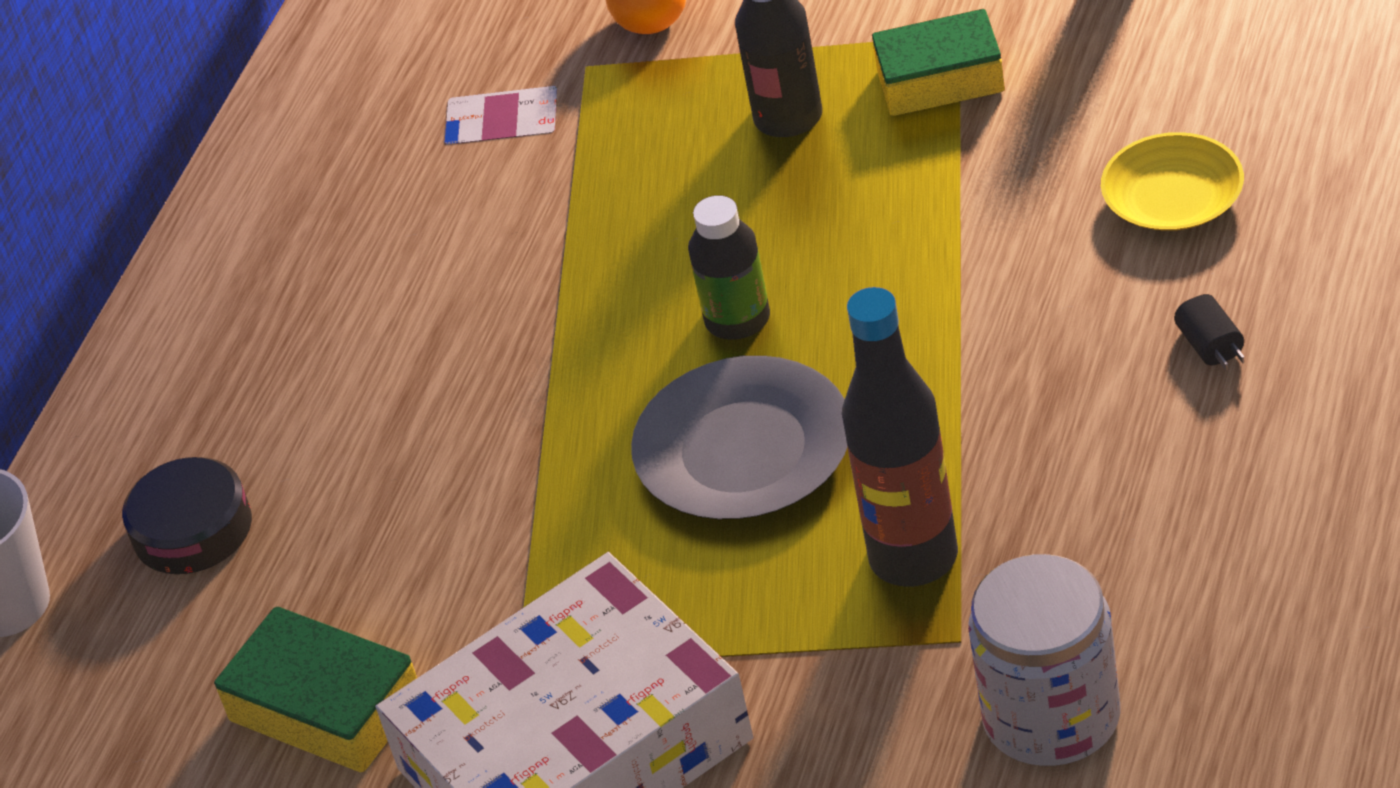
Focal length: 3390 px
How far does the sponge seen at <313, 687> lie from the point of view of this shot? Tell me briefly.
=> 2.19 meters, roughly.
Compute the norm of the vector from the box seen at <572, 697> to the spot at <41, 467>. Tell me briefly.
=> approx 0.52 meters
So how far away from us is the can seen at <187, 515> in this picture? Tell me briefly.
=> Somewhere near 2.33 meters.
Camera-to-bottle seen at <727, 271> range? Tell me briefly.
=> Approximately 2.36 meters.
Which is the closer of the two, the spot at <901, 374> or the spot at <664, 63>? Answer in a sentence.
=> I'd say the spot at <901, 374>.
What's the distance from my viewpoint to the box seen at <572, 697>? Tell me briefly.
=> Depth: 2.12 meters.
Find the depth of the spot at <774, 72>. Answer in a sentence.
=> The spot at <774, 72> sits about 2.51 meters away.
